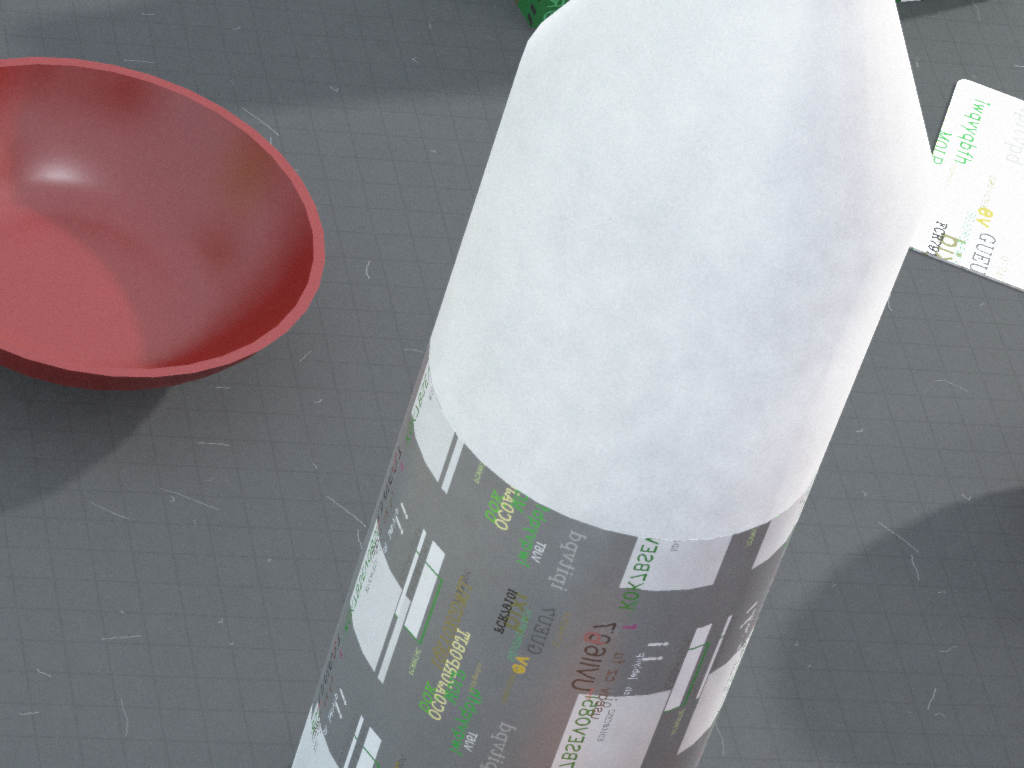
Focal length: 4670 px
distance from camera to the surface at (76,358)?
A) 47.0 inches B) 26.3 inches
A
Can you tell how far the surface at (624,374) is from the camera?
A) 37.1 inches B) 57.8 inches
A
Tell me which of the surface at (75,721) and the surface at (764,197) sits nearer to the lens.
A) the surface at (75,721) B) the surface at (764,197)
B
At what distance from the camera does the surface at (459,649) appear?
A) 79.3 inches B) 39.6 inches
B
